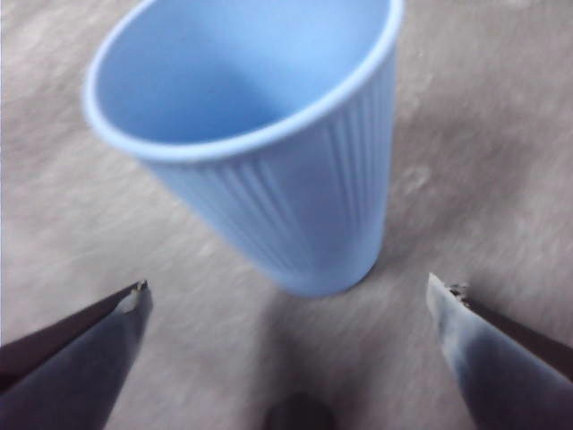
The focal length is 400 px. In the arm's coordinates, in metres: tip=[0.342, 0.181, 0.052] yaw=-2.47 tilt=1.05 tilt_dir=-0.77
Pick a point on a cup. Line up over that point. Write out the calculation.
Cup: at (255, 103)
Spot straight below the gripper: (293, 291)
Gap right in the picture ~ -0.011 m
Gap up in the picture ~ 0.070 m
Picture right, in the arm's axes = (cos(yaw), sin(yaw)) = (cos(-2.47), sin(-2.47)) = (-0.783, -0.622)
Picture up, in the arm's axes = (-sin(yaw), cos(yaw)) = (0.622, -0.783)
Move = gap right * picture right + gap up * picture up = -0.011 * (-0.783, -0.622) + 0.070 * (0.622, -0.783) = (0.052, -0.048) m
Goal = tip + move = (0.342, 0.181) + (0.052, -0.048) = (0.394, 0.133) m
Distance to move = sqrt(0.052**2 + (-0.048)**2) = 0.071 m
Lined up before the move (within 0.02 m)? 0.071 >= 0.02, so no
